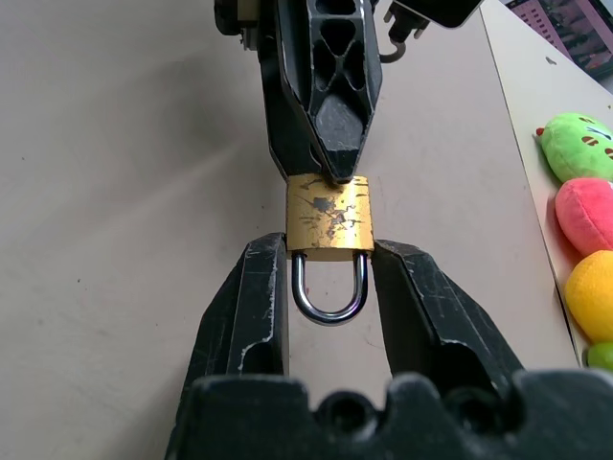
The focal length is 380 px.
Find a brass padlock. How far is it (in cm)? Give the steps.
Pixel: (329, 224)
Edges: (330, 184), (330, 325)
Size in the image = 325 - 184 = 141 px
True size ≈ 3.9 cm
Depth = focal length * true size / size in the image = 380 * 3.9 / 141 = 10.5 cm
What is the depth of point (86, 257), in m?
0.127
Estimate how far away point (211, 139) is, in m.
0.176
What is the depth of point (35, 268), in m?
0.117
